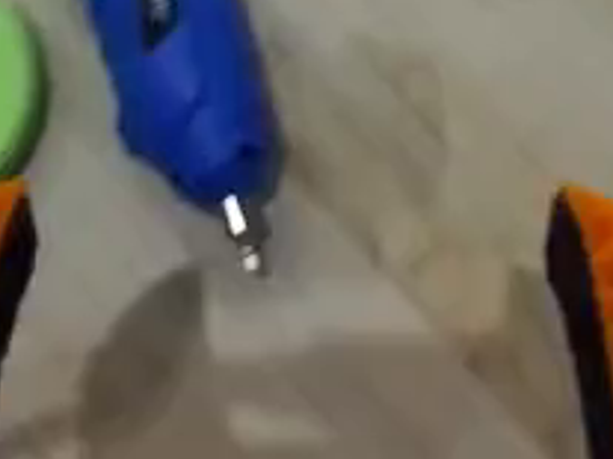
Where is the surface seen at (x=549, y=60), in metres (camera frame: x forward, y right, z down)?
(0.371, 0.082, -0.058)

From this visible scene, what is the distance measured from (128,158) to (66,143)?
0.02 meters

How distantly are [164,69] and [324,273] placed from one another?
8.9 cm

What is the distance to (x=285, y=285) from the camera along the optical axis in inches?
14.14

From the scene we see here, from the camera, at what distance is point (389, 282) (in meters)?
0.36

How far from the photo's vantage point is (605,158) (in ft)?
1.21

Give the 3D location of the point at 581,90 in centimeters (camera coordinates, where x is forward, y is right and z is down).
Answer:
(37.1, 9.3, -4.8)

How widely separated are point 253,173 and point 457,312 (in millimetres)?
87

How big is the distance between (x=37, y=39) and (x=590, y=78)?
0.19 m

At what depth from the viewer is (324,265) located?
1.183ft

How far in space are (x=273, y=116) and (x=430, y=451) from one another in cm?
12.1

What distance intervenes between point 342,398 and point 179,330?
5.8 cm

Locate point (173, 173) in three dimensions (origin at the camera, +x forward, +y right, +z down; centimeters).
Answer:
(32.7, -4.1, -1.7)

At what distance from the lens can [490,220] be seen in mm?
365

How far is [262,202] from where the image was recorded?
343 mm

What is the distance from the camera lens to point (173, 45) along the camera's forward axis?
1.047 feet

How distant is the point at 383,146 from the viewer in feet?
1.20

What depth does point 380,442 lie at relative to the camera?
1.172 ft
